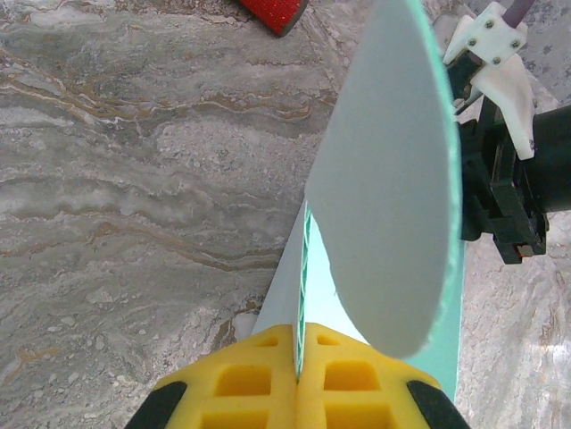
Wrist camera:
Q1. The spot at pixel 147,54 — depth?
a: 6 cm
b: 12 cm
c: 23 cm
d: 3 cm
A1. c

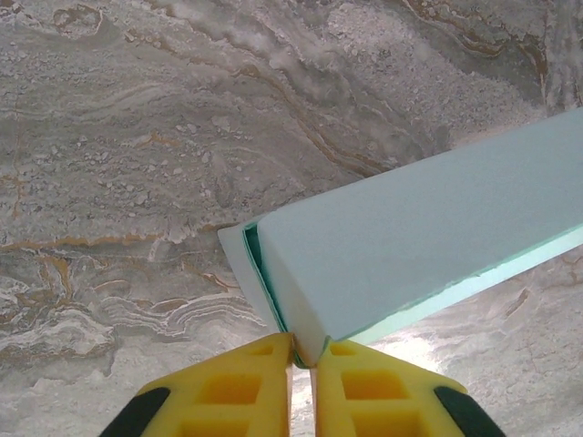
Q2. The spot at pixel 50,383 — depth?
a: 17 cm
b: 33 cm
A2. a

